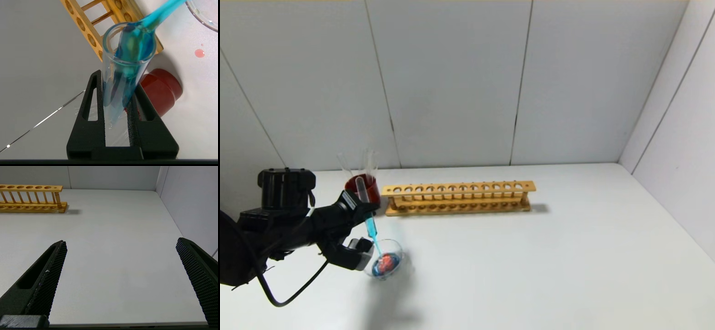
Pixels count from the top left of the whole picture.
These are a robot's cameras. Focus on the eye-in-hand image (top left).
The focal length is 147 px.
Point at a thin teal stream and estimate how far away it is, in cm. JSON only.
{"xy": [160, 12], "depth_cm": 19.3}
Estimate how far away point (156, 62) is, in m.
0.276
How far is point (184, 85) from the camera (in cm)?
24.8
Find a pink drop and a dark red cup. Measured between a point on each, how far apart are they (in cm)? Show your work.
Pink drop: at (199, 52), depth ~ 18.9 cm
Dark red cup: at (160, 91), depth ~ 24.5 cm
Offset across the image ~ 6.0 cm
Depth offset = 24.5 - 18.9 = 5.6 cm
Distance = sqrt(offset across the image**2 + depth offset**2) = sqrt(6.0**2 + 5.6**2) = 8.2 cm
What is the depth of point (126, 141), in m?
0.456
